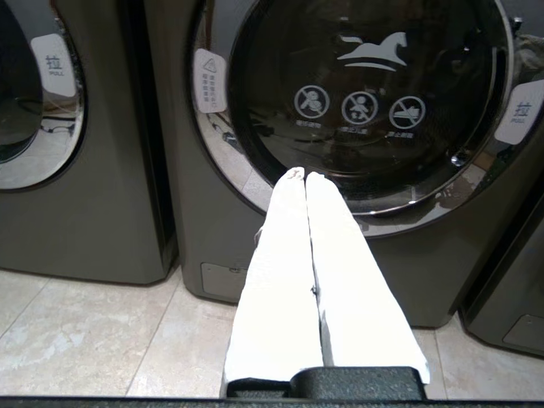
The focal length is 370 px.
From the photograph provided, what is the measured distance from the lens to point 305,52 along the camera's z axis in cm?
54.9

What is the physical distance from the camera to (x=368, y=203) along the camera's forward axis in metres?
0.688

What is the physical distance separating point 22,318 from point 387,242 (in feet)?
2.871

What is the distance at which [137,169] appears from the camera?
0.757 meters

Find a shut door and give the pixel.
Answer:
(372, 96)

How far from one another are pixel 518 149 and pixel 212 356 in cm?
72.9

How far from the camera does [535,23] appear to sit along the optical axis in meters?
0.485

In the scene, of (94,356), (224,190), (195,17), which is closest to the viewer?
(195,17)

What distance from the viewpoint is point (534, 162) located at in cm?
61.7

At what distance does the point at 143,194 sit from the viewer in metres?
0.798

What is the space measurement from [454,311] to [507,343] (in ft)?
0.466

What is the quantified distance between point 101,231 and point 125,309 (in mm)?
217

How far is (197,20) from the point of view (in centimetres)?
53.7

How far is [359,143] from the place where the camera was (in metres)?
0.623

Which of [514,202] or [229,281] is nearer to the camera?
[514,202]

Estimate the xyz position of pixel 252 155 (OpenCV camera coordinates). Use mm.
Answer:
(-34, -85, 653)

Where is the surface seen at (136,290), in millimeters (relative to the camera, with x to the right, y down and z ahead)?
(-356, 229, 973)

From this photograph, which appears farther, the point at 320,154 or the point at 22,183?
the point at 22,183
